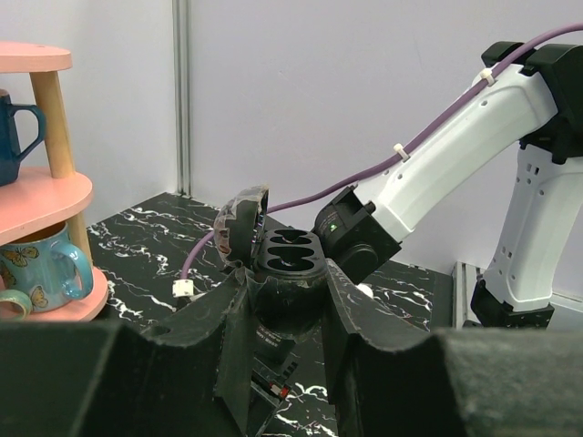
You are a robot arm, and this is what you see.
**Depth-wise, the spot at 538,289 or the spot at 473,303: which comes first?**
the spot at 538,289

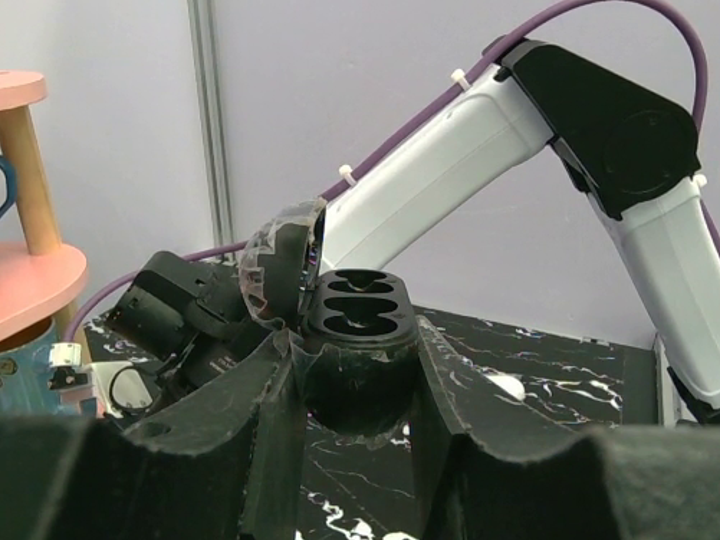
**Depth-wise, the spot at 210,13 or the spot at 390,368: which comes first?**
the spot at 390,368

